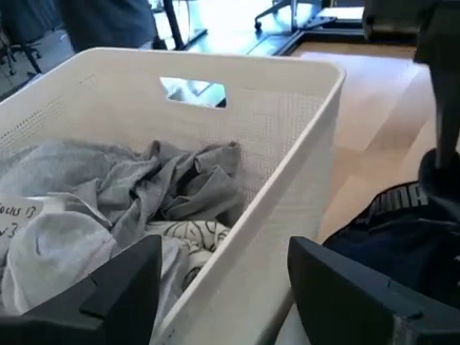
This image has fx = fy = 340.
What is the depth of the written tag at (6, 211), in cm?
21.9
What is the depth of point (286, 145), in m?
0.298
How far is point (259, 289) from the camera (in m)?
0.210
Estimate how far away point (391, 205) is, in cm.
37.5
